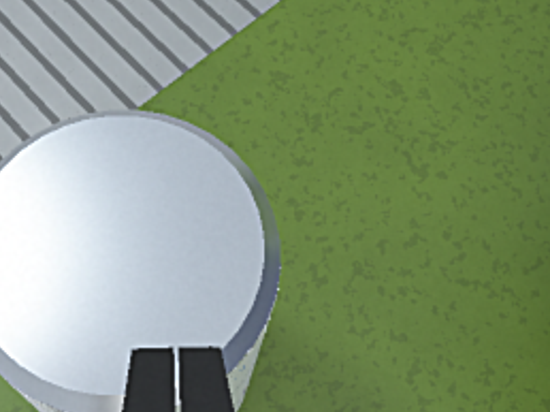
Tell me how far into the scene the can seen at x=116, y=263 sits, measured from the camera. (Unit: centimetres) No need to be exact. 17 centimetres
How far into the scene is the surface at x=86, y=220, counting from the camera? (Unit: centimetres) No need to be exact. 17 centimetres
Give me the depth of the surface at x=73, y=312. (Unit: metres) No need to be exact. 0.17 metres
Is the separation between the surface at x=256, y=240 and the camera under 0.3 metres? Yes
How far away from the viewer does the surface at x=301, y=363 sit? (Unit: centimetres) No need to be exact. 28 centimetres
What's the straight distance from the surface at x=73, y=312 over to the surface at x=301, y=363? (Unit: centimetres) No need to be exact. 13 centimetres
